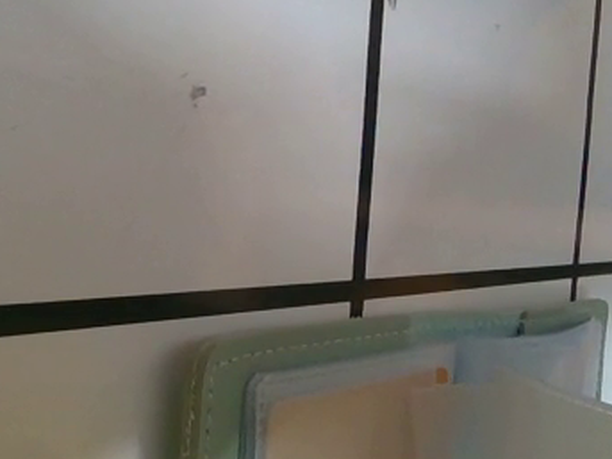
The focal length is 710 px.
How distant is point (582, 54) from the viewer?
7.92 inches

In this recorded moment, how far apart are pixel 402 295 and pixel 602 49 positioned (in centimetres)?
11.1

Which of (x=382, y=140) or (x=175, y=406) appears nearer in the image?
(x=175, y=406)

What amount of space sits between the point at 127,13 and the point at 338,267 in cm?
6.0

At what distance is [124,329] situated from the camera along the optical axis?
96 mm

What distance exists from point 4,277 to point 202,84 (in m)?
0.040

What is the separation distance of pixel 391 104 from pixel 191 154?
50 mm

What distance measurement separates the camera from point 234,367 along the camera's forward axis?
0.107 metres

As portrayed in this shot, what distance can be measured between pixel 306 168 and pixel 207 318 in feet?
0.104

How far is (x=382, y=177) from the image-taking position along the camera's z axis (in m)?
0.138

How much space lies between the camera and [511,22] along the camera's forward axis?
17.1cm

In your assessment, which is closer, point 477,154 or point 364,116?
point 364,116

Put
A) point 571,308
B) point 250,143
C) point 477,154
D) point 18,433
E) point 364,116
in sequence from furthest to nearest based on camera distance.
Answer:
point 571,308 > point 477,154 > point 364,116 > point 250,143 > point 18,433

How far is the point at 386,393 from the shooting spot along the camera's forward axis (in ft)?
0.437

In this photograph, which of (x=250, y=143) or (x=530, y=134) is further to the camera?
(x=530, y=134)

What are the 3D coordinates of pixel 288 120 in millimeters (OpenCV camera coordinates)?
(-3, -18, 118)

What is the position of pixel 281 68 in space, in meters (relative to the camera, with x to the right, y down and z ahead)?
(-0.004, -0.026, 0.115)

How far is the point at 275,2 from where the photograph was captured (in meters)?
0.114

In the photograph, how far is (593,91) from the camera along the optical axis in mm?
208

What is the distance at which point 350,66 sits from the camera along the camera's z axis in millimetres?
129

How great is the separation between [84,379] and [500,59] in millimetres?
121

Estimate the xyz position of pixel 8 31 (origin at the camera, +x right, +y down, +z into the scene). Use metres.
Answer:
(-0.035, -0.024, 0.081)

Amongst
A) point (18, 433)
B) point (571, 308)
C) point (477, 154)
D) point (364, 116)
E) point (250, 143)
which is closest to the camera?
point (18, 433)
